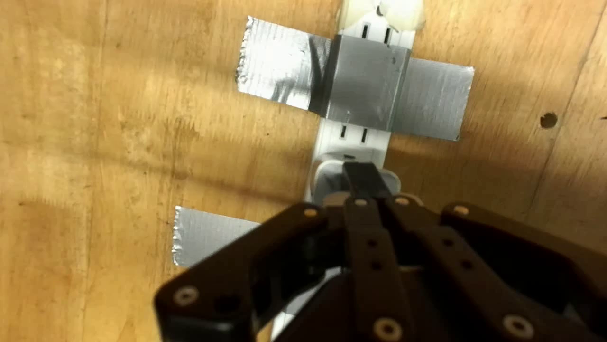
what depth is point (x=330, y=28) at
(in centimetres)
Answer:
22.4
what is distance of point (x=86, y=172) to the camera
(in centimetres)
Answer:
25.9
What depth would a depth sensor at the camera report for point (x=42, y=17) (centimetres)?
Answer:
23.9
